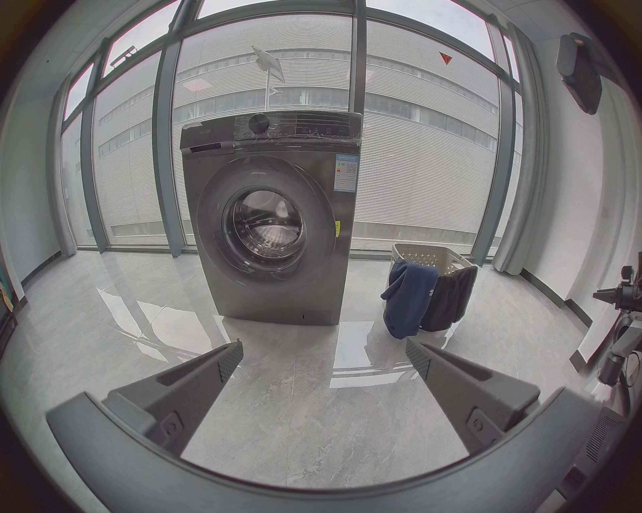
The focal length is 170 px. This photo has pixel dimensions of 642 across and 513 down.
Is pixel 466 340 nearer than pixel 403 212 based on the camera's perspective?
Yes

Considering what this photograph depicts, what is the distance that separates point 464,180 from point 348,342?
1648 millimetres

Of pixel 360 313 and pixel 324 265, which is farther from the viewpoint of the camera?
pixel 360 313

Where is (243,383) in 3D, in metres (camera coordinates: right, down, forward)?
(-0.276, 0.460, 0.513)

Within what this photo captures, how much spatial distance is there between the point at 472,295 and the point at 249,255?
1.452 metres

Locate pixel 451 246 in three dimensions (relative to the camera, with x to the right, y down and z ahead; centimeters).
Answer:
(132.2, -9.6, 149.5)

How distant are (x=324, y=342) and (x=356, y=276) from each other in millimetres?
591

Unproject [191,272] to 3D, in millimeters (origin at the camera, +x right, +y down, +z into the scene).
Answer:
(-960, 119, 1121)

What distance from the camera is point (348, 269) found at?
128.3 centimetres

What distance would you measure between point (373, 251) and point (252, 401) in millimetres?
1326

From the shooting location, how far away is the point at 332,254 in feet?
1.980

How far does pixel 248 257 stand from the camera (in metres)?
0.617

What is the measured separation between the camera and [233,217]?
0.546 m

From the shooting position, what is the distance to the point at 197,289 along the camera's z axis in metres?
0.955

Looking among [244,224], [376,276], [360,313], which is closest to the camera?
[244,224]

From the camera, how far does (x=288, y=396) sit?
490mm

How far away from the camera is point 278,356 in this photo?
63.3 cm

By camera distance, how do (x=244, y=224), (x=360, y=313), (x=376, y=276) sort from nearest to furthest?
(x=244, y=224), (x=360, y=313), (x=376, y=276)

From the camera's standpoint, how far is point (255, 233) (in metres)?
0.578

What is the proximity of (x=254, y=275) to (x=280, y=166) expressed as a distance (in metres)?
0.386

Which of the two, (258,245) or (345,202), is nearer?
(345,202)

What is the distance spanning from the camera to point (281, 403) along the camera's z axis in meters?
0.466

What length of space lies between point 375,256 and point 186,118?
1914 mm
